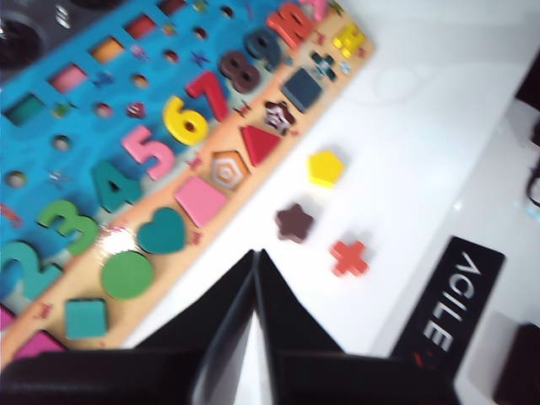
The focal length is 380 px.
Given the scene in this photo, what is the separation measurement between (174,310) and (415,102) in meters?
0.389

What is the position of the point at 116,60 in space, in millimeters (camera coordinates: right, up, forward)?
(-159, 141, 380)

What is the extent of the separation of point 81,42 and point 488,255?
51.0 cm

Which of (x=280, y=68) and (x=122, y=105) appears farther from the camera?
(x=280, y=68)

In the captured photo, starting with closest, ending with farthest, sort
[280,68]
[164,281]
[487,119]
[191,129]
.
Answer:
[164,281], [191,129], [280,68], [487,119]

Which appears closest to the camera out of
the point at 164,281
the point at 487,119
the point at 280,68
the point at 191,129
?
the point at 164,281

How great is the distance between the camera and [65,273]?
0.325 m

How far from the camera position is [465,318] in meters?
0.436

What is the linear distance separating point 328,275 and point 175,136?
20.8 cm

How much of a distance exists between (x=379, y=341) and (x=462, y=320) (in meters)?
0.115

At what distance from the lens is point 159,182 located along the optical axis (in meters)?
0.367

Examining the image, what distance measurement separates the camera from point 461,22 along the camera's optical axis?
583 millimetres

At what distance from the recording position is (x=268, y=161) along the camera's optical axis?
1.362 ft

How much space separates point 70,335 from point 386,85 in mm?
448

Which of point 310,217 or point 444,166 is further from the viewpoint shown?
point 444,166

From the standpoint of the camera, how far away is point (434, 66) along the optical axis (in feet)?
1.754

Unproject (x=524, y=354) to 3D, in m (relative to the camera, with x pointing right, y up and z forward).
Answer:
(0.267, -0.164, 0.414)

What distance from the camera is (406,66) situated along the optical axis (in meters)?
0.523

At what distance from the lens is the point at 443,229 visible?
1.508ft

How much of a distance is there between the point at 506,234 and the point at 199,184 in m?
0.392

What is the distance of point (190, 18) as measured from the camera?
0.421 m

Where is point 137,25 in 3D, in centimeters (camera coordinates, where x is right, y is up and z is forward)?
(-14.3, 18.3, 39.7)

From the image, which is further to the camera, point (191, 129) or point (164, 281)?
point (191, 129)
